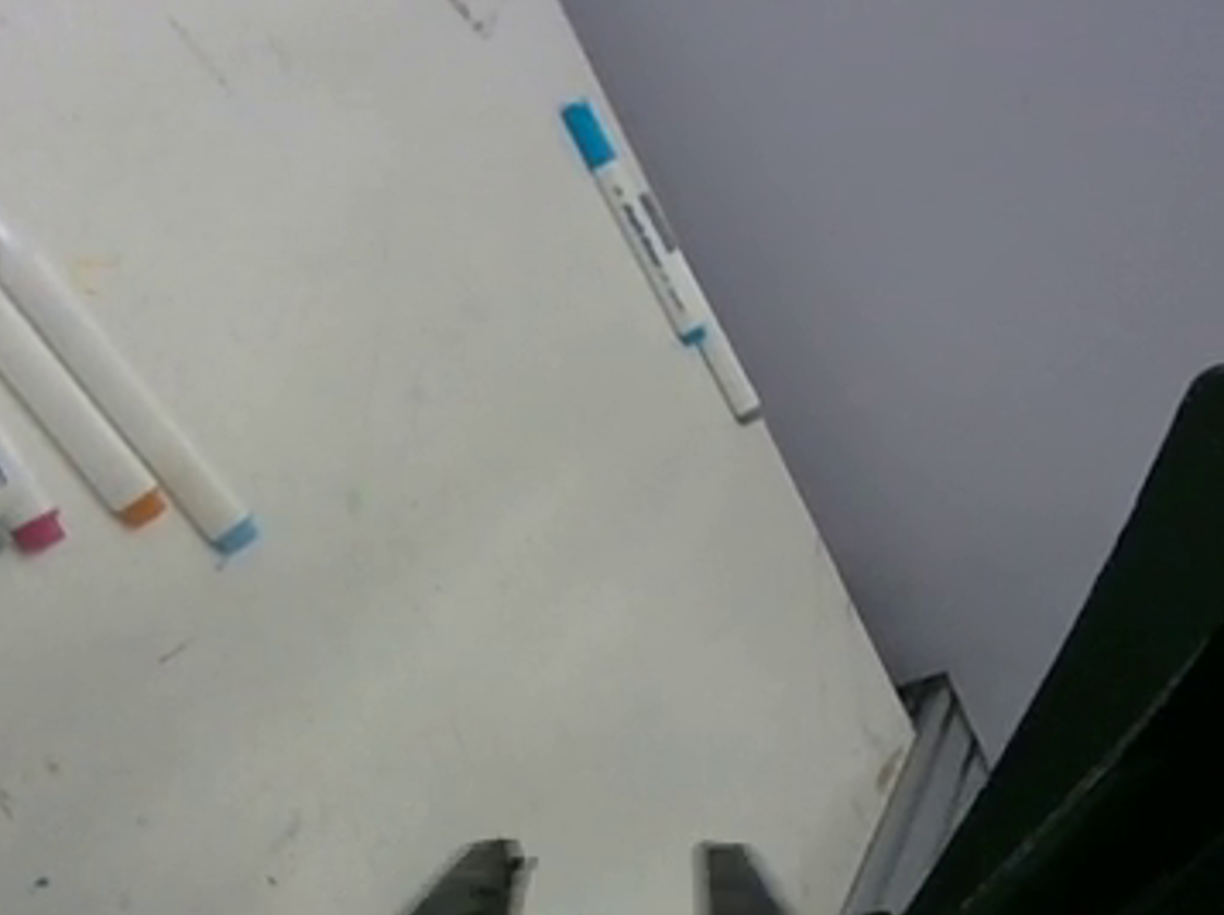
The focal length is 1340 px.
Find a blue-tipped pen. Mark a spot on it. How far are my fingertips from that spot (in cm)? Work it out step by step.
Where the fingertips would meet: pixel (622, 855), depth ≈ 14.8 cm
Blue-tipped pen: pixel (660, 248), depth ≈ 63.6 cm
Forward = object depth - fingertip depth = 63.6 - 14.8 = 48.8 cm
Right of the fingertips ≈ -0.9 cm
Down from the fingertips ≈ -20.8 cm
Straight-line distance = sqrt(forward^2 + right^2 + down^2) = sqrt(48.8^2 + (-0.9)^2 + (-20.8)^2) = 53.1 cm
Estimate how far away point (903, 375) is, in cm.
70.7
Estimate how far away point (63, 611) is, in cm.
32.9
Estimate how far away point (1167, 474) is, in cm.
17.0
